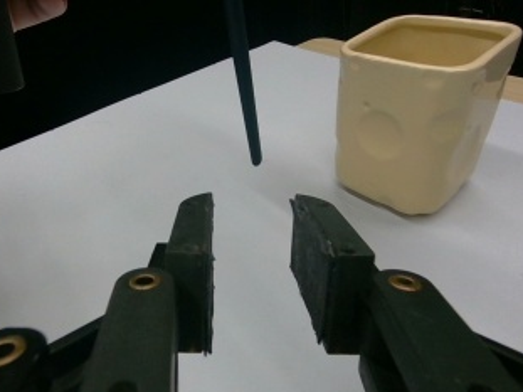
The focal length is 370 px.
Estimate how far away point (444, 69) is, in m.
0.184
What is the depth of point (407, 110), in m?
0.207
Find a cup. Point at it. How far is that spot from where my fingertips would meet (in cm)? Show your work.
Where the fingertips would meet: at (251, 222), depth ≈ 11.2 cm
Cup: at (417, 172), depth ≈ 22.5 cm
Ahead = object depth − fingertip depth = 22.5 − 11.2 = 11.3 cm
Right of the fingertips ≈ 11.1 cm
Down from the fingertips ≈ -2.4 cm
Total distance = √(ahead² + right² + down²) = √(11.3² + 11.1² + (-2.4)²) = 16.0 cm
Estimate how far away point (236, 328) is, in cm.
21.2
